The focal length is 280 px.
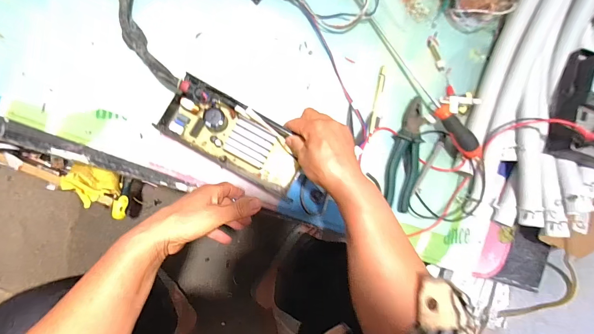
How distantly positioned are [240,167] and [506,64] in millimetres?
489

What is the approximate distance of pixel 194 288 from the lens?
69.2cm

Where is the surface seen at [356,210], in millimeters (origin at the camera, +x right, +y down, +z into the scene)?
(67, 49, 313)

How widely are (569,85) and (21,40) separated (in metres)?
0.84

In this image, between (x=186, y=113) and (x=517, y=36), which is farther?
(x=517, y=36)

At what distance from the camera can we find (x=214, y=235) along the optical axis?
0.39m

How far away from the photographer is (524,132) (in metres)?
0.49

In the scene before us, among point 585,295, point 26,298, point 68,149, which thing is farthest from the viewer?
point 585,295

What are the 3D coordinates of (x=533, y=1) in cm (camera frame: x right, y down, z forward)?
(39.7, -27.7, 46.5)

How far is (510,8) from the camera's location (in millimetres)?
489

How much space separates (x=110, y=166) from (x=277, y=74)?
0.29m

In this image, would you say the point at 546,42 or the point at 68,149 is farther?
the point at 546,42

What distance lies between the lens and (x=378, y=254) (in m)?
0.30

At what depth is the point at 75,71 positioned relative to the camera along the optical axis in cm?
39.4

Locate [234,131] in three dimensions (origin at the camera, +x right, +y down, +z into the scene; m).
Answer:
(-0.092, -0.053, 0.409)

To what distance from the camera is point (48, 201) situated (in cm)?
64.1

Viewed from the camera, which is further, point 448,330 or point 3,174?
point 3,174

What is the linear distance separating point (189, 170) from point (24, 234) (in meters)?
0.53

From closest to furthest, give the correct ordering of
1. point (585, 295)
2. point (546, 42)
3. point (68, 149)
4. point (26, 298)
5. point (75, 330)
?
1. point (75, 330)
2. point (26, 298)
3. point (68, 149)
4. point (546, 42)
5. point (585, 295)

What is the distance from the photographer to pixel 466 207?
50.4 cm

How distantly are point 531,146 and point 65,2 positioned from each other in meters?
0.77

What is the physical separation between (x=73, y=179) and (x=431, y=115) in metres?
0.65

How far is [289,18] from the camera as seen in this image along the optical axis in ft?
1.49
